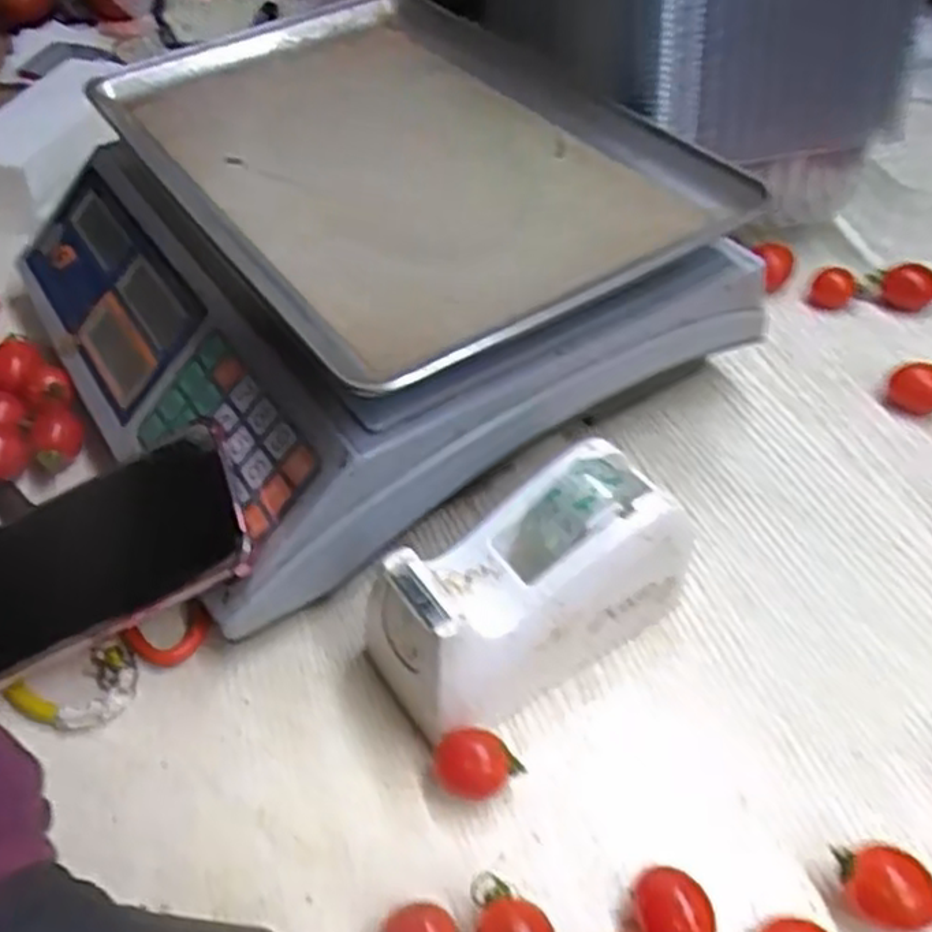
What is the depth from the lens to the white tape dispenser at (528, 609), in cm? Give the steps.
Edge pixels: (381, 679), (674, 498)
Physical size parallel to the image plane ≈ 14.5 cm
Apparent size = √((674 − 381)² + (679 − 498)²) = 344 px
Focal length ≈ 900 px
Distance = focal length × physical size ÷ apparent size = 900 × 14.5 ÷ 344 = 37.9 cm
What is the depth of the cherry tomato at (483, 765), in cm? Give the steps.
Edge pixels: (431, 766), (523, 767)
Physical size parallel to the image plane ≈ 3.6 cm
Apparent size = √((523 − 431)² + (767 − 766)²) = 92 px
Distance = focal length × physical size ÷ apparent size = 900 × 3.6 ÷ 92 = 35.2 cm
